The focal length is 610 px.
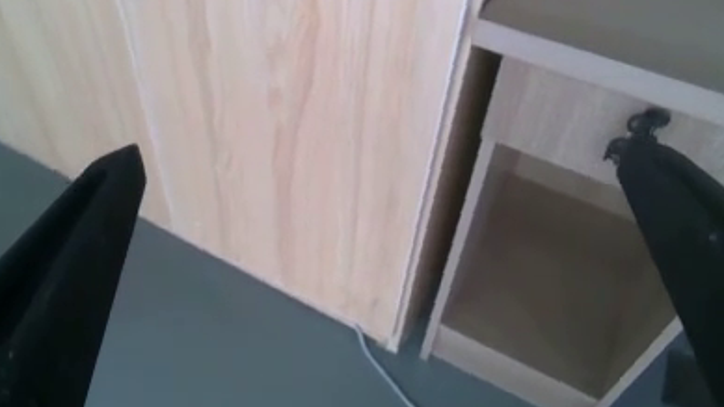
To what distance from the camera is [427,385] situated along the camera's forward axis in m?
1.07

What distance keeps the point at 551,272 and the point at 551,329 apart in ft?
0.36

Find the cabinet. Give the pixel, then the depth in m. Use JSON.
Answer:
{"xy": [322, 47], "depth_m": 0.662}

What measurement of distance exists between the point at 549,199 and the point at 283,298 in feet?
1.76

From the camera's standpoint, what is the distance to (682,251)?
4.38 inches

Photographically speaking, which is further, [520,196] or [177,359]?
[520,196]

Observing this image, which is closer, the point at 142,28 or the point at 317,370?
the point at 142,28

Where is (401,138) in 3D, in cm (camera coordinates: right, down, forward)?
(4.4, -7.4, 70.7)

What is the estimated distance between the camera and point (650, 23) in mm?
579

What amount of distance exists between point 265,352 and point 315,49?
0.61 metres

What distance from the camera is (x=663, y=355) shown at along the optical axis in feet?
3.69

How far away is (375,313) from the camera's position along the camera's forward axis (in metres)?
0.98

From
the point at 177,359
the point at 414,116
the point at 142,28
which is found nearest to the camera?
the point at 414,116

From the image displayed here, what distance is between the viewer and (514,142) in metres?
0.66

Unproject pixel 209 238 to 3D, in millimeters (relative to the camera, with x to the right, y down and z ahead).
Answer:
(-269, 65, 1060)

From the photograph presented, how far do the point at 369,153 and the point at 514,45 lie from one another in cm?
23.8

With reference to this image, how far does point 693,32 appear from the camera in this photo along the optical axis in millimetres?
572

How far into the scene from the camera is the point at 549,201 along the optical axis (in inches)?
46.15
